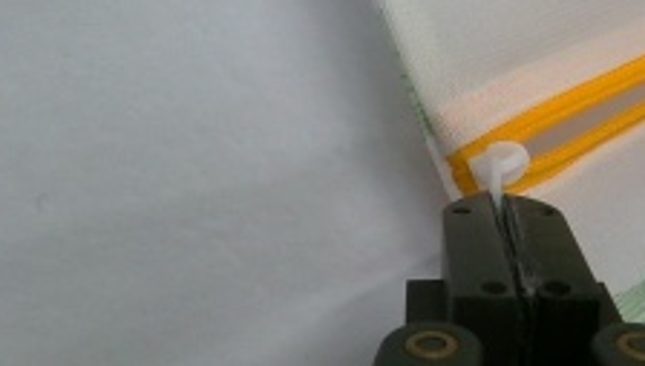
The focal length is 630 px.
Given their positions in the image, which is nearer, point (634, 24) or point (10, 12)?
point (10, 12)

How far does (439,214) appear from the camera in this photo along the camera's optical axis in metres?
0.132

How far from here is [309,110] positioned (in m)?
0.138

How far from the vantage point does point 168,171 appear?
0.129 meters

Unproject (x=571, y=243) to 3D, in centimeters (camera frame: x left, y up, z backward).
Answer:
(-3.8, -0.9, -9.0)

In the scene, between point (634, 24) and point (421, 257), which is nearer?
point (421, 257)

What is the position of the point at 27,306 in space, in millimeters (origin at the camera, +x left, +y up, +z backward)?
(51, -22, -119)

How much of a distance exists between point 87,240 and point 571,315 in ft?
0.289

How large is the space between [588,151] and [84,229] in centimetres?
11.8

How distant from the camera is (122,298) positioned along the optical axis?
0.122 meters

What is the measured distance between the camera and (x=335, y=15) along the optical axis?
0.144 meters

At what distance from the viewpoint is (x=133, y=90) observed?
13.1cm

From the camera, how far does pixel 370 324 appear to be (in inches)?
5.18

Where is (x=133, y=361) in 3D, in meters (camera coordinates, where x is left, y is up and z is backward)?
(0.034, -0.033, -0.120)

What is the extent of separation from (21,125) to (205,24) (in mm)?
39

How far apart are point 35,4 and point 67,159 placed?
3.0 cm

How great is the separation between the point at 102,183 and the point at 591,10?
12.9 cm

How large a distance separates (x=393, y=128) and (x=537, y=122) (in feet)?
0.130

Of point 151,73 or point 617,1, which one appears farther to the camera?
point 617,1

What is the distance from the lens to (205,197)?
129 millimetres

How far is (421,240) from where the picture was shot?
134 mm
